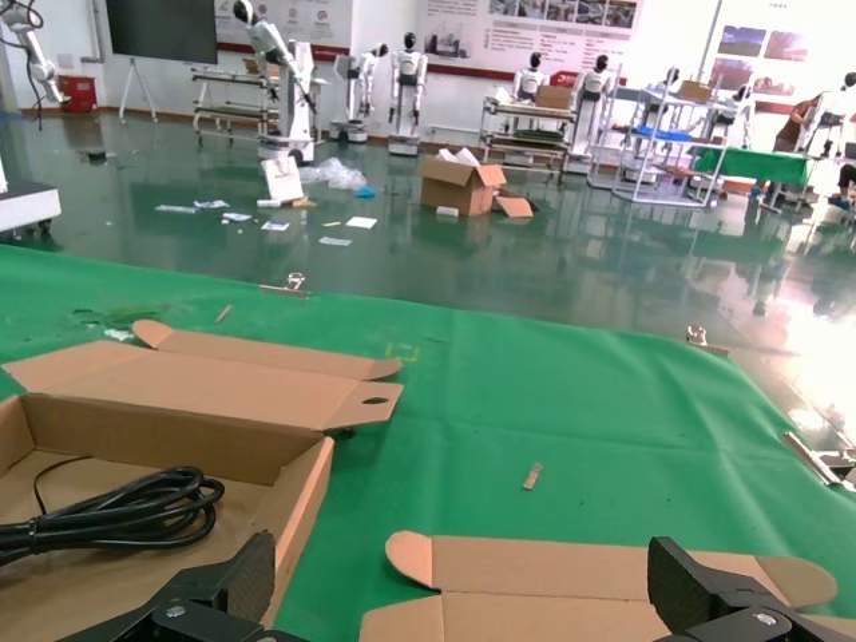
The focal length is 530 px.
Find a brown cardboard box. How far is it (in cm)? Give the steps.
Position in the image: (459, 186)
Edge pixels: (423, 183), (493, 192)
Apparent span = sqrt((493 - 423)^2 + (192 - 183)^2) = 71 px
Actual span: about 57.0 cm
Depth = focal length * actual span / apparent span = 530 * 57.0 / 71 = 425.5 cm
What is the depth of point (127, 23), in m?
5.76
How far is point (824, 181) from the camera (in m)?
5.10
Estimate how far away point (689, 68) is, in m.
5.15
